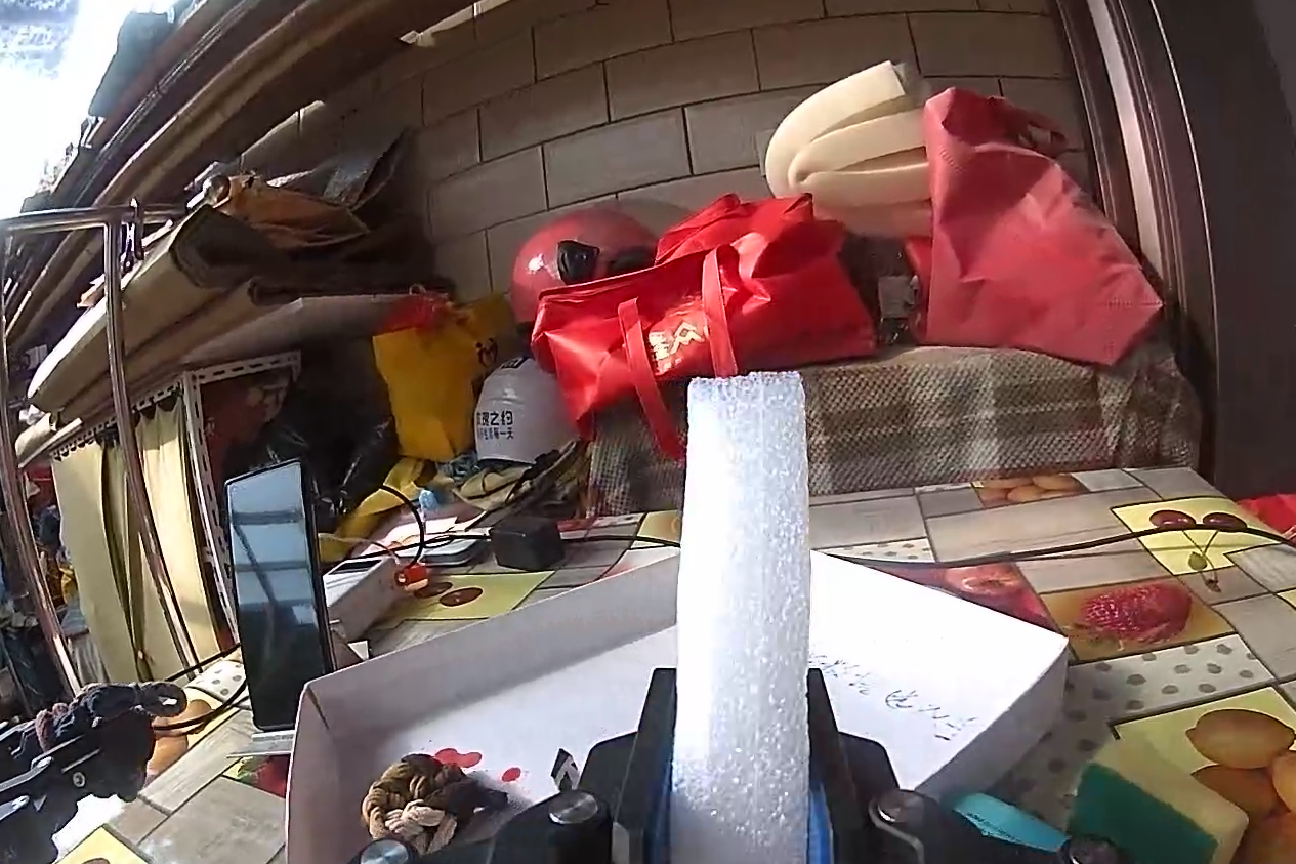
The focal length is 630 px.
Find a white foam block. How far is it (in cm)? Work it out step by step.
Location: (746, 543)
Opposite edges: (677, 642), (807, 645)
Size in the image = √((807 - 677)² + (645 - 642)²) = 130 px
Actual size ≈ 2.1 cm
Distance from the camera = focal length × actual size / size in the image = 630 × 2.1 / 130 = 10.2 cm
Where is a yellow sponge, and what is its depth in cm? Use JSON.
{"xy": [1173, 825], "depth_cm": 13.8}
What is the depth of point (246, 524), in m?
0.309
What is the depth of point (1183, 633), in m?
0.284
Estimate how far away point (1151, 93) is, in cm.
52.7
